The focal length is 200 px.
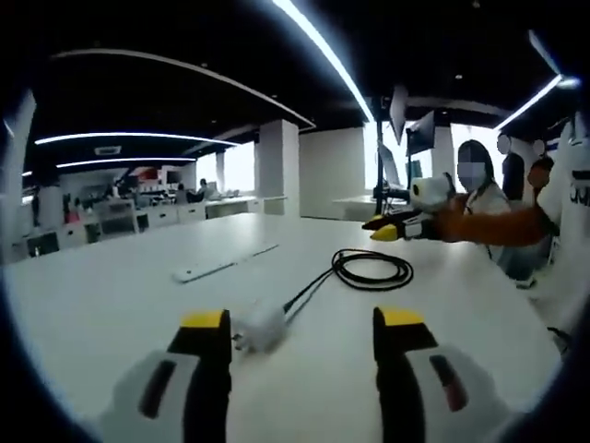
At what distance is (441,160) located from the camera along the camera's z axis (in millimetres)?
3487

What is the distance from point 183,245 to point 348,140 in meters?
4.819

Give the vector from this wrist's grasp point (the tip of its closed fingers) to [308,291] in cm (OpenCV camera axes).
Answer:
(1.6, 4.5, 12.8)

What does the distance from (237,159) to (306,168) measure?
202.2cm

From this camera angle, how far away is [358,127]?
4.289 metres

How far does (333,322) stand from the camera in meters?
0.190

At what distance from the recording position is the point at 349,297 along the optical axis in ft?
0.774

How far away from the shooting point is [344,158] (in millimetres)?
4598

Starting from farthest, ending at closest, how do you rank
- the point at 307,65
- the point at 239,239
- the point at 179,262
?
the point at 307,65, the point at 239,239, the point at 179,262

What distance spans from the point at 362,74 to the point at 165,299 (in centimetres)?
334.2

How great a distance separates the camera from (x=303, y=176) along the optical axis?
5.229m

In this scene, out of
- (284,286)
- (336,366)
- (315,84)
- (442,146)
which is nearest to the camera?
(336,366)

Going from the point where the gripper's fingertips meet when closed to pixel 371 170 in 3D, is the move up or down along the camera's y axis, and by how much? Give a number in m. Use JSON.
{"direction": "up", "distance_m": 1.255}

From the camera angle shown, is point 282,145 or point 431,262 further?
point 282,145

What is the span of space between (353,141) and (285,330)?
4.921 metres

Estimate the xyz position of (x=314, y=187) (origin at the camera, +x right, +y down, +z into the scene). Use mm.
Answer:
(437, -874, 5102)

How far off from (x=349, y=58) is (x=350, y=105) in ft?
5.540

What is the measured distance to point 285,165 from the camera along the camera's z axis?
12.871 feet

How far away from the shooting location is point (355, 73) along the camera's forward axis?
225.7 cm

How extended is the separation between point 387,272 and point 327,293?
124 millimetres

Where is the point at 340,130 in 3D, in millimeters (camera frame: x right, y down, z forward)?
(1084, -2310, 4529)

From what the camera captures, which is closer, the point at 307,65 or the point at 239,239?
the point at 239,239

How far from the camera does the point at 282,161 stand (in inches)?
152.45

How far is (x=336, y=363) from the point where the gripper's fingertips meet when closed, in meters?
0.083

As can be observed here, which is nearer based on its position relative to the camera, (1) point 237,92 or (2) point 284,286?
(2) point 284,286

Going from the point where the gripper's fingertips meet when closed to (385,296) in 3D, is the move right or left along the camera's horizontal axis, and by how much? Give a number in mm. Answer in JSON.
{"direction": "right", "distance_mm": 122}

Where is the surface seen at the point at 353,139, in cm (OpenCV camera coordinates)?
(137.1, -200.9, 440.2)
